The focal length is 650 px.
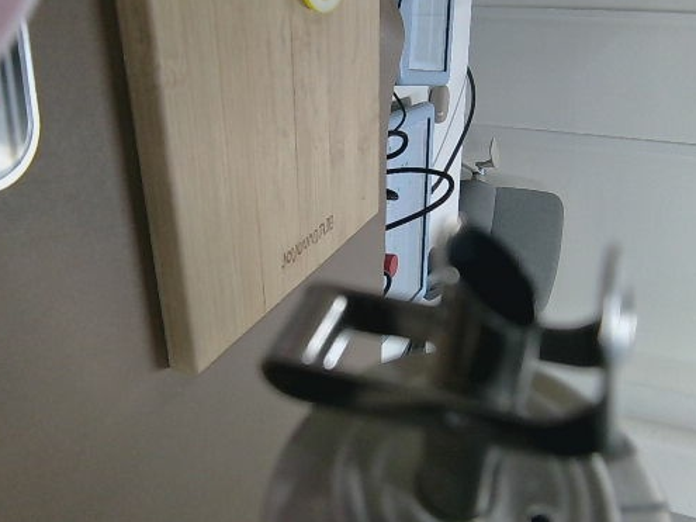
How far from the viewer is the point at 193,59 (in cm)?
27.4

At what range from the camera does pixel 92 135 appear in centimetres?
25.1

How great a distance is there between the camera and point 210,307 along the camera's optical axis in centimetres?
31.7

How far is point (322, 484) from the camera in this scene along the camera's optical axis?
0.20 meters

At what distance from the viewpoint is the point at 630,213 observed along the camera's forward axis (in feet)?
7.51

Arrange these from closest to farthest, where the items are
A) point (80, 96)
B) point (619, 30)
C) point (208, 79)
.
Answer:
point (80, 96)
point (208, 79)
point (619, 30)

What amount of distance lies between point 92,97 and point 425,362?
159 millimetres

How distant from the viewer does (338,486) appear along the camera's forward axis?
0.649 ft

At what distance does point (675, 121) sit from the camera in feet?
7.04

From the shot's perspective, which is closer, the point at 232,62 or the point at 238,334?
the point at 232,62

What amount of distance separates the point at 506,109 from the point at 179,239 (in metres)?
2.25

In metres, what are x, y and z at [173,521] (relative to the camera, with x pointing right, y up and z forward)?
(-0.092, -0.137, 0.350)

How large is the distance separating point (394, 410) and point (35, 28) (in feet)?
0.57

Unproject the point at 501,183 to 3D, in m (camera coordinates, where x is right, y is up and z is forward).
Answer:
(0.583, 0.294, 2.447)

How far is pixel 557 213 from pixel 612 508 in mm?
2179

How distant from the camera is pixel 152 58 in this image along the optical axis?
0.834ft

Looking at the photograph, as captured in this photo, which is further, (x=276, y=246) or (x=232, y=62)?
(x=276, y=246)

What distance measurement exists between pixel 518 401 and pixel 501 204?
2.21 meters

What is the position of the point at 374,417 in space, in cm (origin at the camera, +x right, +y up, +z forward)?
(0.8, -4.6, 19.2)

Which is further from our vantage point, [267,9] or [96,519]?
[267,9]

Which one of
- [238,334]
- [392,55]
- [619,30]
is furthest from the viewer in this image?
[619,30]

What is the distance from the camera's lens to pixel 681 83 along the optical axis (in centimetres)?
210.5

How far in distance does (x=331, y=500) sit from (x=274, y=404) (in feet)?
0.80
